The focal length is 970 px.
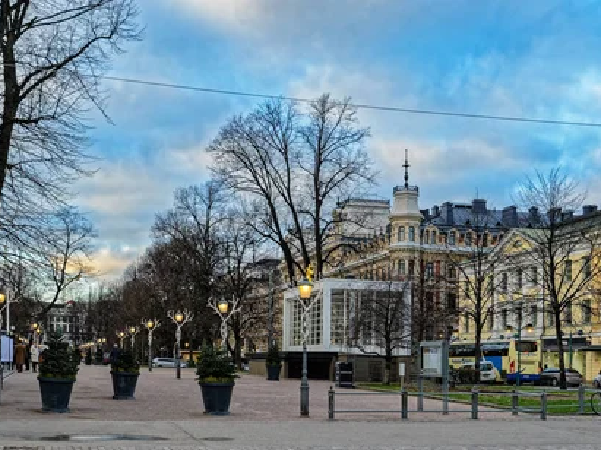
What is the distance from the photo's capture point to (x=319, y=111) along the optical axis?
54259 millimetres

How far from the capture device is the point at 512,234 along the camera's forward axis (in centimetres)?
6867

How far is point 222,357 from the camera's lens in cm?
2303

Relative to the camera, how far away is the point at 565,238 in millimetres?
51659

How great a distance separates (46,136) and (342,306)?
28.2 metres

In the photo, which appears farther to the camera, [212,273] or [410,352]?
[212,273]

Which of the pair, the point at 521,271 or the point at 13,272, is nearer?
the point at 13,272

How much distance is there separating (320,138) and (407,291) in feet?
35.0

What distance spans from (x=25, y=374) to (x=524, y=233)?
112 feet

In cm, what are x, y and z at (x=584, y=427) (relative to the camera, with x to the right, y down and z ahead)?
(620, 443, 2123)

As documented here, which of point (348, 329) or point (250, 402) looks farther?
point (348, 329)

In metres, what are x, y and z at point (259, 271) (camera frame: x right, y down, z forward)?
(-3.38, 3.80, 79.92)

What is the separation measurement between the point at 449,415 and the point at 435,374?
12.7 ft

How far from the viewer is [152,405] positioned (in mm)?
26333

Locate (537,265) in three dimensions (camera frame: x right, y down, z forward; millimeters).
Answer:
(14913, 2532, 61103)

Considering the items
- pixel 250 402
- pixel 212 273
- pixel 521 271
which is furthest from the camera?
pixel 212 273

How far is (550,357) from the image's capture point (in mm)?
71752

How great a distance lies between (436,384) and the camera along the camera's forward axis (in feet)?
128

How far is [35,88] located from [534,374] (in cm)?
4621

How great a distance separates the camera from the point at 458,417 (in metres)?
24.1

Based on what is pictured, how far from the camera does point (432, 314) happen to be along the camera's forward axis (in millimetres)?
50767

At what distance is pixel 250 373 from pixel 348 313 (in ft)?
47.3

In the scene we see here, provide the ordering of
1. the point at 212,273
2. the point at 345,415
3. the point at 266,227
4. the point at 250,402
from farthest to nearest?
the point at 212,273
the point at 266,227
the point at 250,402
the point at 345,415
